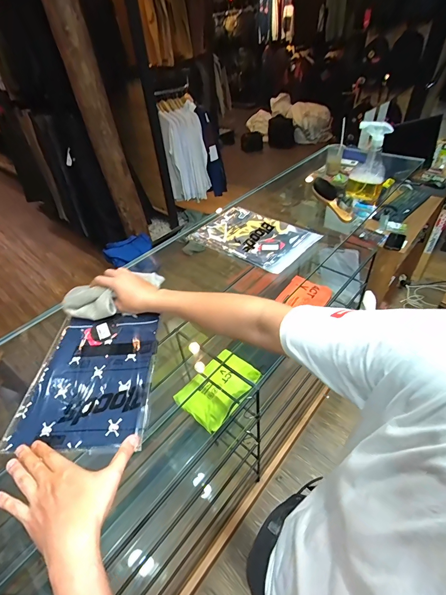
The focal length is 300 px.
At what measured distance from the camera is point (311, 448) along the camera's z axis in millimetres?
1498

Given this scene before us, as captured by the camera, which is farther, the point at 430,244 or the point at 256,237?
the point at 430,244

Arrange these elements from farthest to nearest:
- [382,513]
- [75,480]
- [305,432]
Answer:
[305,432] > [75,480] > [382,513]

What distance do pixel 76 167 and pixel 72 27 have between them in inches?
35.29

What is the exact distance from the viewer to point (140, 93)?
7.504 feet

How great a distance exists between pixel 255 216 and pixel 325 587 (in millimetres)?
785

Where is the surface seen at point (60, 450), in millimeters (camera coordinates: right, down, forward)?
(-235, 222, 432)

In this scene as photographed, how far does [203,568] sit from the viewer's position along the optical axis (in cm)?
120.0

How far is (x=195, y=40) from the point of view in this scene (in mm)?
2206

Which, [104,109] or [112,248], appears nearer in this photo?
[104,109]

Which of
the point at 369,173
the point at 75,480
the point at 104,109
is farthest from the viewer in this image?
the point at 104,109

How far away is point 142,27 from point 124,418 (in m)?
2.49

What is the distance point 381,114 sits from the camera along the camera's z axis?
5.677 ft

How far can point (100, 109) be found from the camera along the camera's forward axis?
201.4cm

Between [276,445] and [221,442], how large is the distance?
9.87 inches

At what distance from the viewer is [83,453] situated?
1.412 ft

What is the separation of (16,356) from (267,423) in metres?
1.92

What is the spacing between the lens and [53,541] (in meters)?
0.32

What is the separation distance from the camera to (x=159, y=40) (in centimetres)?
200.5

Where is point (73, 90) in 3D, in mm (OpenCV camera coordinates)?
(-993, -1372, 1986)

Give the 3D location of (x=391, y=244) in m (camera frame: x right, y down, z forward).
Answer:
(0.787, -0.247, 1.394)

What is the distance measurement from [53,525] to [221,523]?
123.7cm

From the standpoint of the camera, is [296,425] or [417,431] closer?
[417,431]
